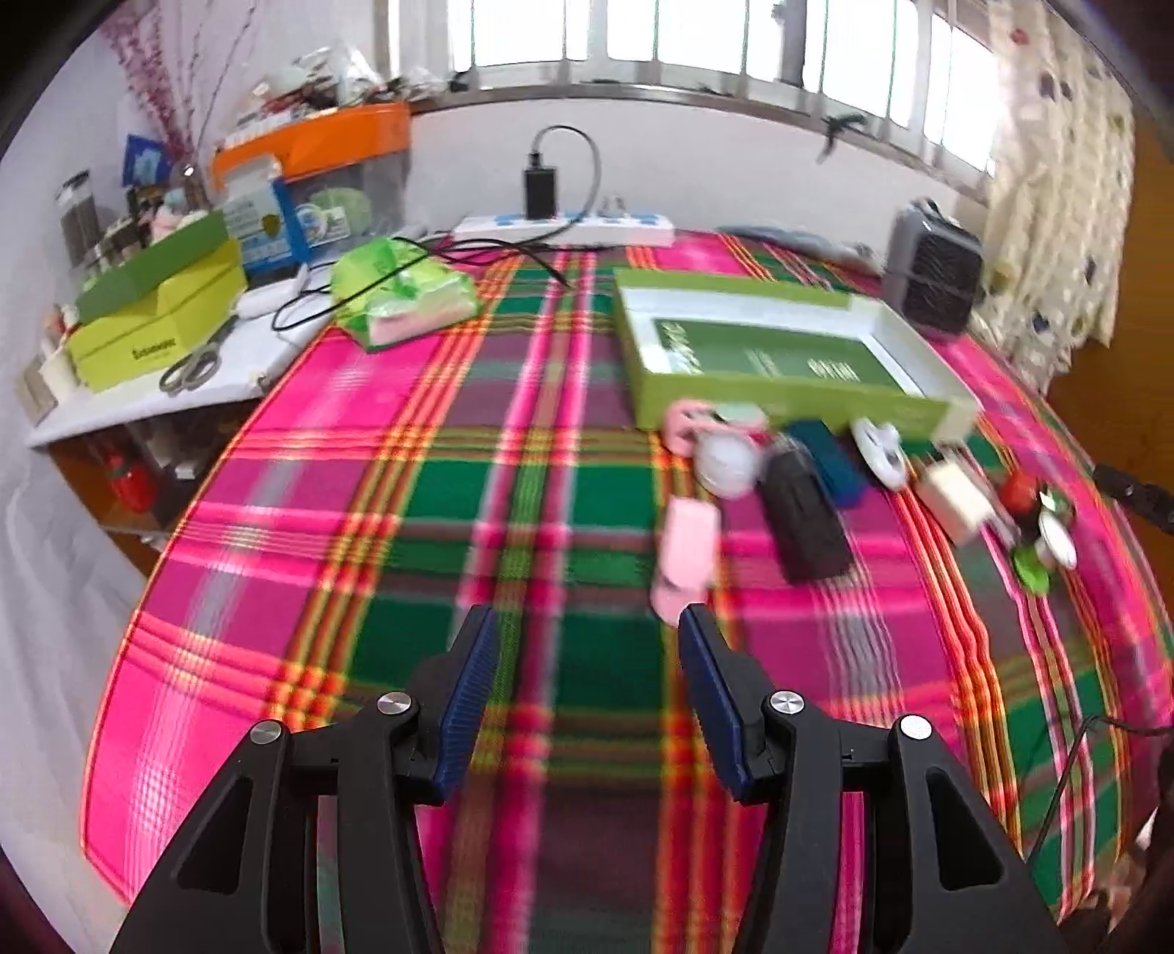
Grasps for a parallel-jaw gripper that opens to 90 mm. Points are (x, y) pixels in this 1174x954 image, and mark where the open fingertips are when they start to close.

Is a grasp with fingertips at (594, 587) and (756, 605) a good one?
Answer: Yes

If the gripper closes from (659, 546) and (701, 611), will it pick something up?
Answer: No

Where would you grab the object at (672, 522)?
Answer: [[628, 556], [733, 575]]

